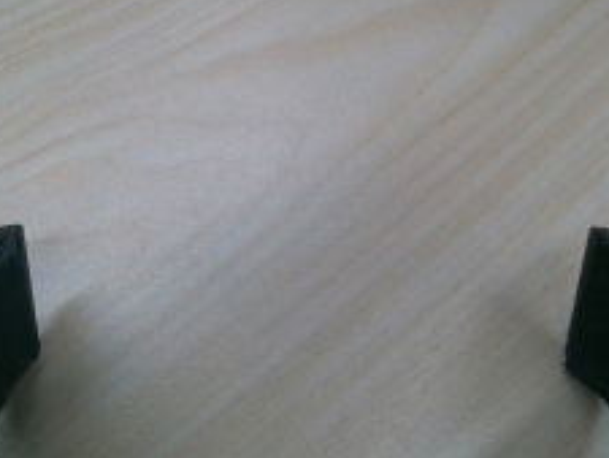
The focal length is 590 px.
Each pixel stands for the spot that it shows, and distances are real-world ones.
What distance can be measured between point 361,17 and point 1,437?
0.110 m

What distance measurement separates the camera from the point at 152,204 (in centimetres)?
10.8

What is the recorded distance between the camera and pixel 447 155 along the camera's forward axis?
0.118 meters

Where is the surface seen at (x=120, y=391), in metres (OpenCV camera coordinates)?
(-0.030, 0.026, 0.093)

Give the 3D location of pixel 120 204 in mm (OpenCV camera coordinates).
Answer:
(-35, -5, 108)

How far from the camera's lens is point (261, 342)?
9.9cm

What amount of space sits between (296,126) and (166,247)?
0.036m

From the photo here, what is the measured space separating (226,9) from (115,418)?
90mm

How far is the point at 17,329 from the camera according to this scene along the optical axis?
79 millimetres

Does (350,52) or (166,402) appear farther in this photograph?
(350,52)

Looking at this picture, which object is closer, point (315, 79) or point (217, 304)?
point (217, 304)

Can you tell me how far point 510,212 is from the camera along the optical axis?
11.3 centimetres

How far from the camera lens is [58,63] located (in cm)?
12.1

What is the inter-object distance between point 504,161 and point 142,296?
0.074 m

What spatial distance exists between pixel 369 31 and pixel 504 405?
0.267 ft

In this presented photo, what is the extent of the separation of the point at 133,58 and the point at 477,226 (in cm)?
7.8

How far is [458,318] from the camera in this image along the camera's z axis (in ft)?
0.339

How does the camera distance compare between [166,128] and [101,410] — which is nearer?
[101,410]

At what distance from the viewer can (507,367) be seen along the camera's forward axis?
0.100m

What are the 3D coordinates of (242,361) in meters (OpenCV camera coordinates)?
(-0.011, 0.022, 0.097)

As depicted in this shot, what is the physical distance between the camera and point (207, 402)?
9.4cm
